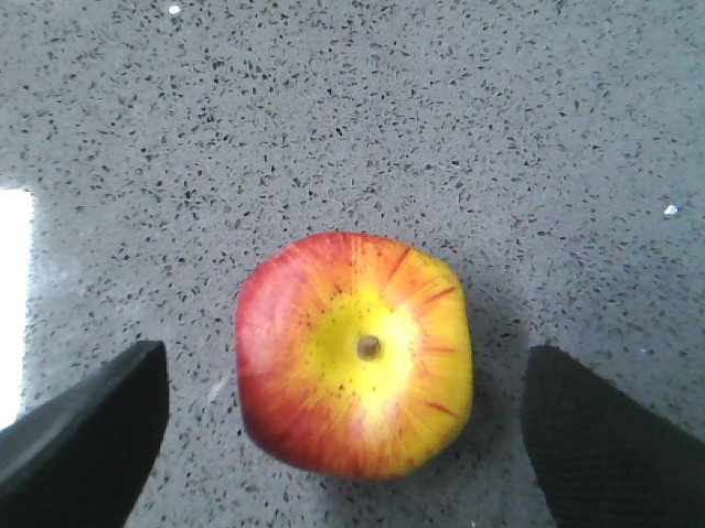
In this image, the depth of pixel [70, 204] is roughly 20.0 centimeters.
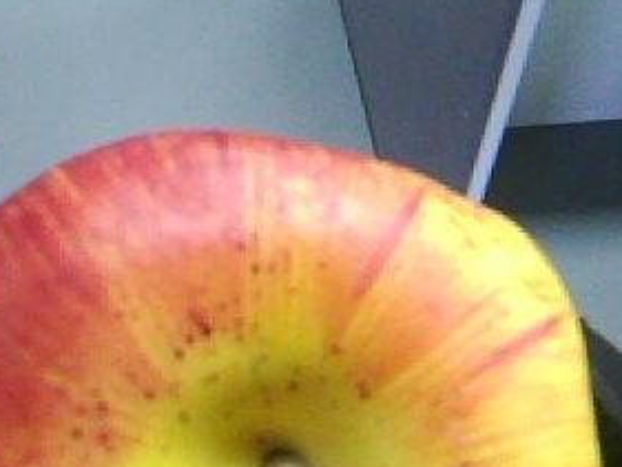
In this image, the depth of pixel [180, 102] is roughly 160.3 centimeters.
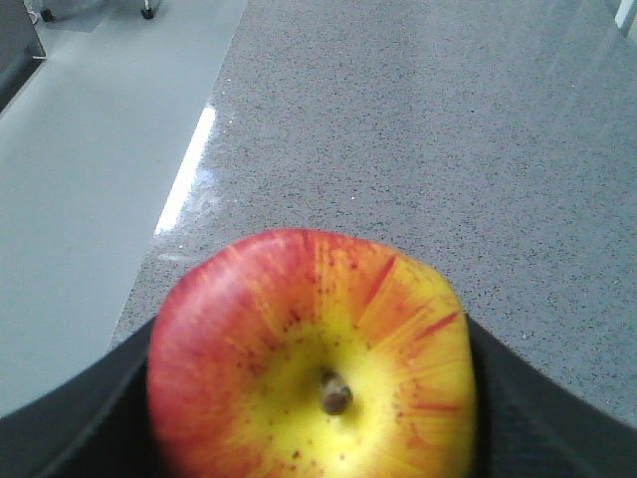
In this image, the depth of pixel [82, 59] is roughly 227.7 centimeters.
